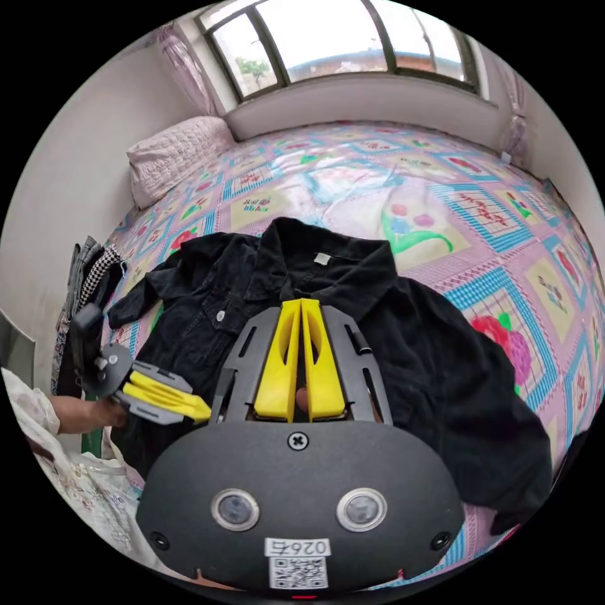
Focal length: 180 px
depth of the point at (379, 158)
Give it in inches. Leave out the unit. 17
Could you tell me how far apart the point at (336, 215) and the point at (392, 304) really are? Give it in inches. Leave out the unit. 9
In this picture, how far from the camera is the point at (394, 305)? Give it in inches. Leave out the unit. 8
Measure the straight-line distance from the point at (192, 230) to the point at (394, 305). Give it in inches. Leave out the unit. 23
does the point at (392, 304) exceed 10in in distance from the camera nope
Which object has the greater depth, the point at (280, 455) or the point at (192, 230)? point at (192, 230)
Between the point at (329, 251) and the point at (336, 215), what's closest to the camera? point at (329, 251)
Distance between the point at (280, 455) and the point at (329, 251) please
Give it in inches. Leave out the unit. 11
